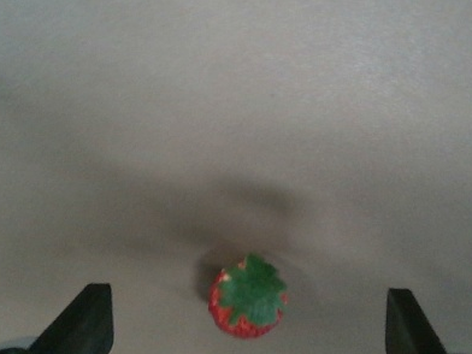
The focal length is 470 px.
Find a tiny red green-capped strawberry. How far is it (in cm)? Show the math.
Pixel: (248, 296)
Edge pixels: (213, 319), (281, 280)
Size in pixels = √((281 - 213)² + (319 - 280)²) = 78 px
True size ≈ 3.0 cm
Depth = focal length × true size / size in pixels = 470 × 3.0 / 78 = 18.1 cm
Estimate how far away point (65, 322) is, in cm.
12.4
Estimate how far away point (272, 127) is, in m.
0.192
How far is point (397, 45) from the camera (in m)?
0.190
